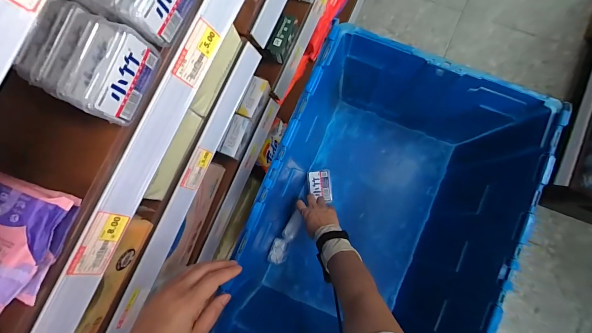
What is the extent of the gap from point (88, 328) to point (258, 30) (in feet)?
1.758

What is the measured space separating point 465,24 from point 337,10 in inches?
26.22

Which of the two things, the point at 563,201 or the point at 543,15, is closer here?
the point at 563,201

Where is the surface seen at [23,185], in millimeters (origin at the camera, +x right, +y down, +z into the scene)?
(-266, 19, 302)

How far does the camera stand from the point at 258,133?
2.634ft

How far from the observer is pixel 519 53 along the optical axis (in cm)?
135.8

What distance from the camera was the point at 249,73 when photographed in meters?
0.544

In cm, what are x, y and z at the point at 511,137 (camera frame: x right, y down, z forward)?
(39.5, -5.2, 56.8)

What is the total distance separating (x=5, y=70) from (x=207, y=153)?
0.342 m

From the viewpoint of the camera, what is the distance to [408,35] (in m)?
1.313

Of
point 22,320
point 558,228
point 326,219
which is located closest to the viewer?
point 22,320

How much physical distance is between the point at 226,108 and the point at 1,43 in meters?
0.355

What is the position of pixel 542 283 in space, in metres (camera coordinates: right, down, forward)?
(0.861, 0.410, 1.083)

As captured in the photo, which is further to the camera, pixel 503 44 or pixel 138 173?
pixel 503 44

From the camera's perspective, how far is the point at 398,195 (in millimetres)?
772

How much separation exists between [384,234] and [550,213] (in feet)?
2.879

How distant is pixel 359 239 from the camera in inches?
30.23

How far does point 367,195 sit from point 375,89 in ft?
0.855

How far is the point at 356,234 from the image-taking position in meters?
0.771

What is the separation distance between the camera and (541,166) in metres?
0.479

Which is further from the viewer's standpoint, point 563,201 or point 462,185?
point 563,201

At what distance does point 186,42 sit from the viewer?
0.339 metres

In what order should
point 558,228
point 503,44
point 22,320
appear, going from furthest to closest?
point 503,44, point 558,228, point 22,320
